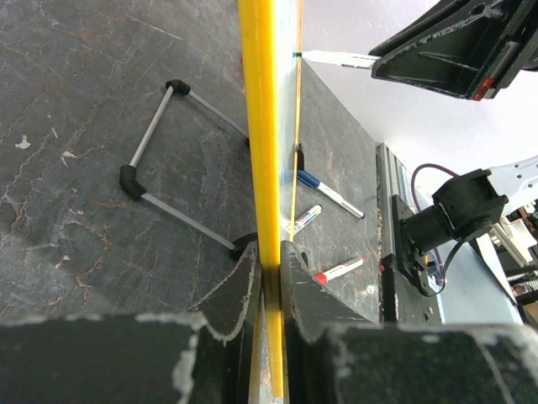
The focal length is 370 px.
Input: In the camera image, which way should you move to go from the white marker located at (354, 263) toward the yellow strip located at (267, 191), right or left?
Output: Left
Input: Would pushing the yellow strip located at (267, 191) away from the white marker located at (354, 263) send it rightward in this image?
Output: No
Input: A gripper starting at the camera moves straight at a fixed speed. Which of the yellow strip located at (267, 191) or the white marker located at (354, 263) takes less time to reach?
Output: The yellow strip
